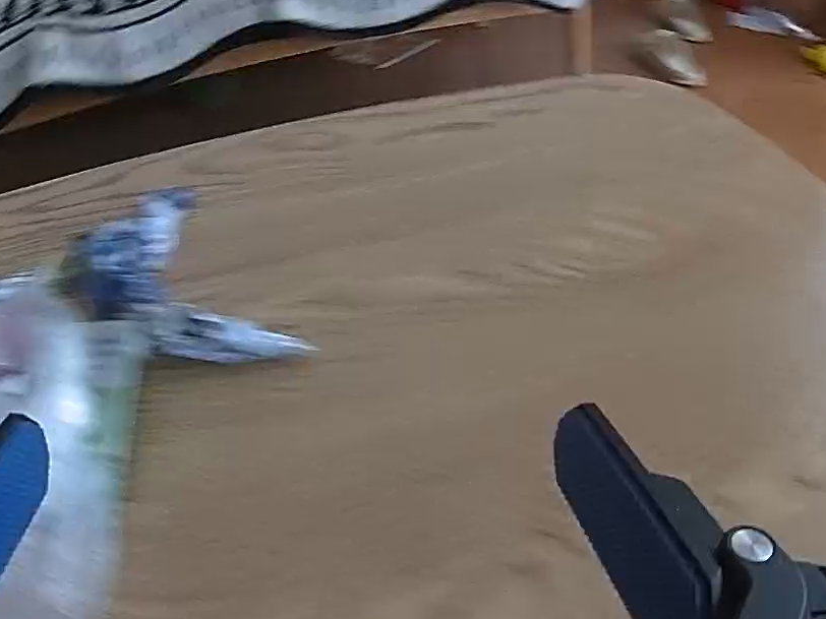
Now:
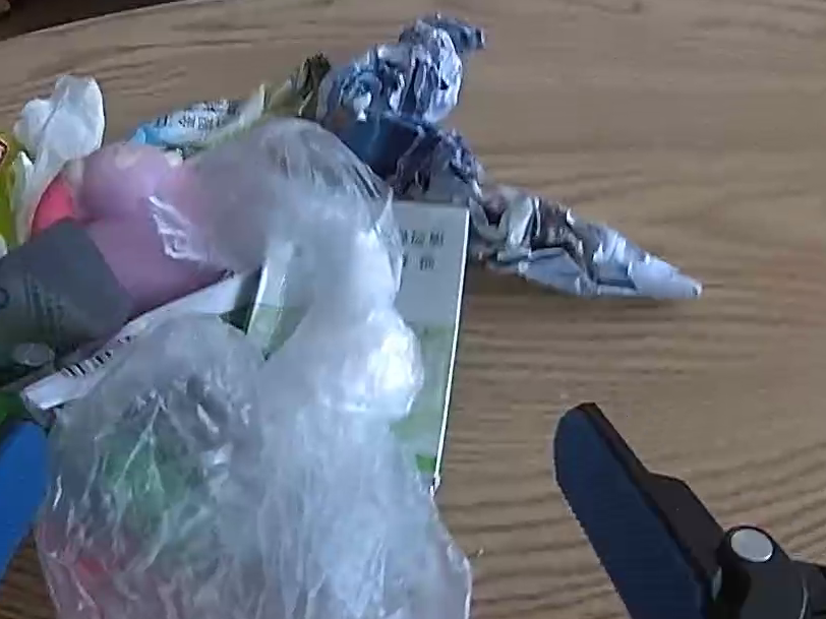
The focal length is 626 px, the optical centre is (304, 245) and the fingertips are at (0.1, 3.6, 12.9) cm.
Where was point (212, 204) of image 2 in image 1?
[13, 331]
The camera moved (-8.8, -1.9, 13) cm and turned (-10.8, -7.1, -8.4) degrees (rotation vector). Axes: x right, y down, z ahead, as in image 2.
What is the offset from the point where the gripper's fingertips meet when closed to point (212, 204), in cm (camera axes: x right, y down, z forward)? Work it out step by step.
Same point in image 1: (13, 331)
Lens distortion: too large to triangulate
Depth ≈ 18.1 cm
Right of the camera = (x - centre x) · depth / focal length = (212 - 304) · 18.1 / 626 = -2.7 cm
Down from the camera = (y - centre y) · depth / focal length = (204 - 245) · 18.1 / 626 = -1.2 cm
Offset = (right, down, depth) - fingertips = (-2.7, -1.2, 18.1) - (0.1, 3.6, 12.9) = (-2.8, -4.8, 5.2) cm
Would the fingertips close on that exact spot? no
